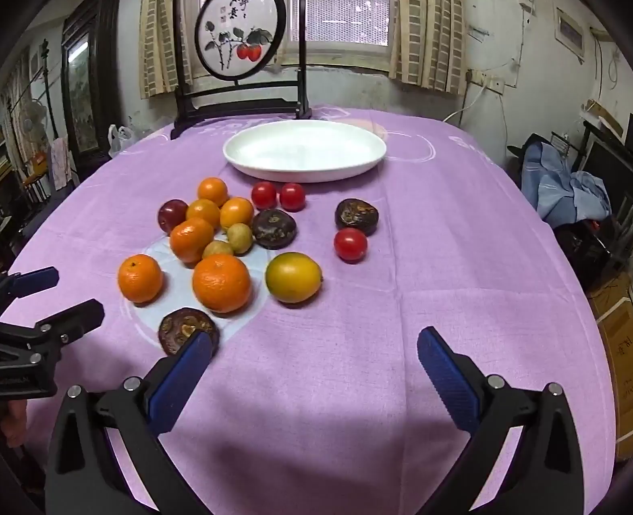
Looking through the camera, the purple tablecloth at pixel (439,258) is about 21.4 centimeters away.
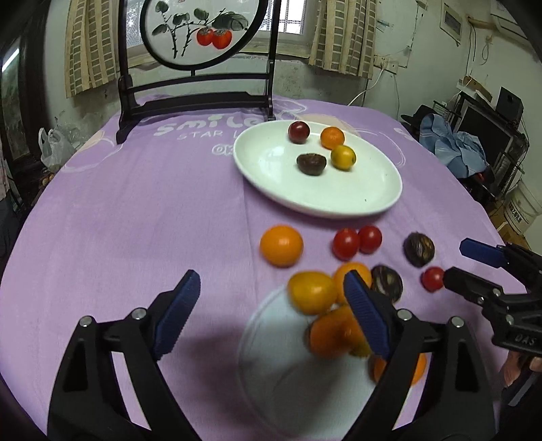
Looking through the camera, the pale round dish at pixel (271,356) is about 13.4 centimeters away.
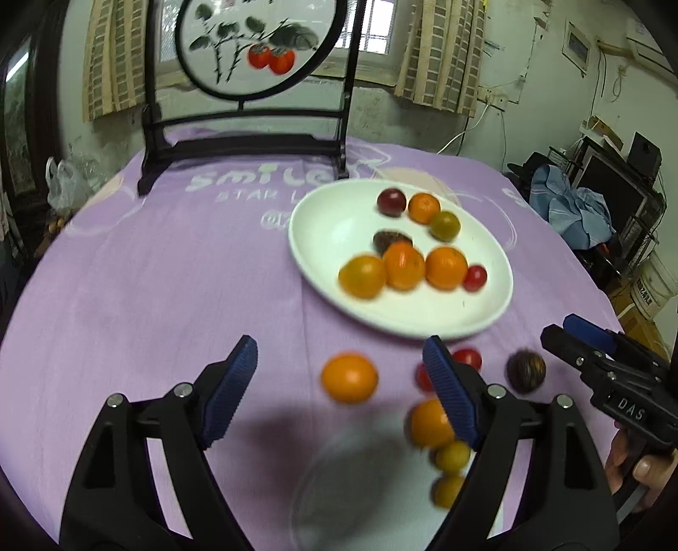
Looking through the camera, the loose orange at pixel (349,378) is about 15.5 centimeters away.
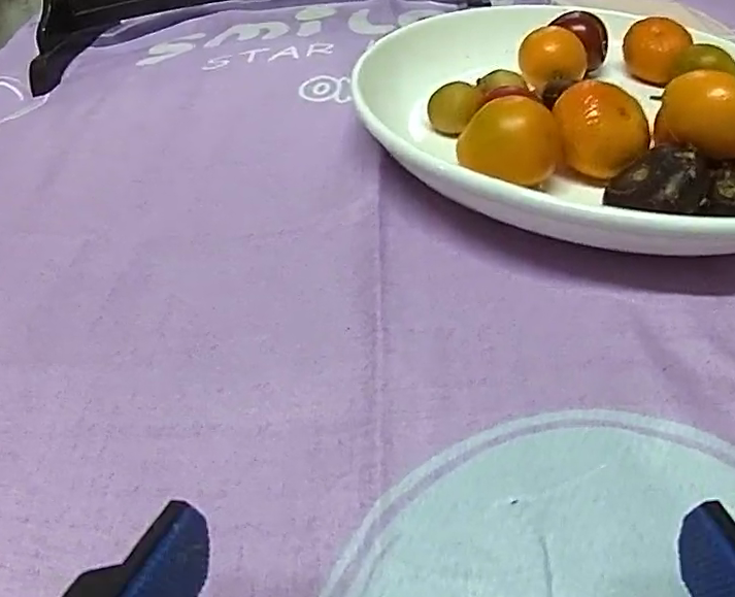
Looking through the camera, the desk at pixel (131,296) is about 23.1 centimeters away.
